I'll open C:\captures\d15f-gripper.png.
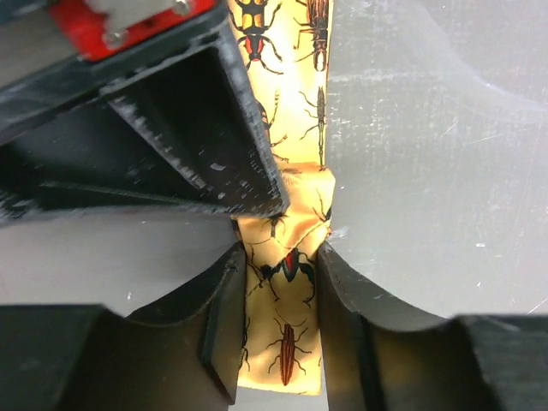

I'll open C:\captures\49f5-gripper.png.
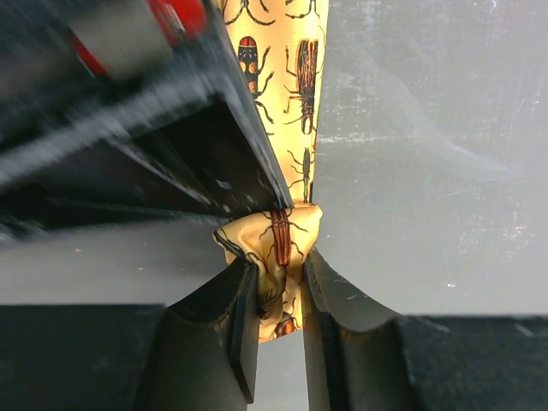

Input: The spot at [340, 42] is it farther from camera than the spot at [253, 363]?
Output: yes
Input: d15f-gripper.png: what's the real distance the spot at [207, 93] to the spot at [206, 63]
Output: 0.9 centimeters
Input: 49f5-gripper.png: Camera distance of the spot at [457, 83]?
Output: 14.1 centimeters
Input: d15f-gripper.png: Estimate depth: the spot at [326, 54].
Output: 12.1 centimeters
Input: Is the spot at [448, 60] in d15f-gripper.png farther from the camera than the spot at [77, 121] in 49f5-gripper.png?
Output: yes
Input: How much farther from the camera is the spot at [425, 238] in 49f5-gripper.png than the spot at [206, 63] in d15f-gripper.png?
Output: 9.4 centimeters
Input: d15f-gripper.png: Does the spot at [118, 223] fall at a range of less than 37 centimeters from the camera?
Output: yes
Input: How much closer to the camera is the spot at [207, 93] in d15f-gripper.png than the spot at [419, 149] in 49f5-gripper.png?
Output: 7.2 centimeters
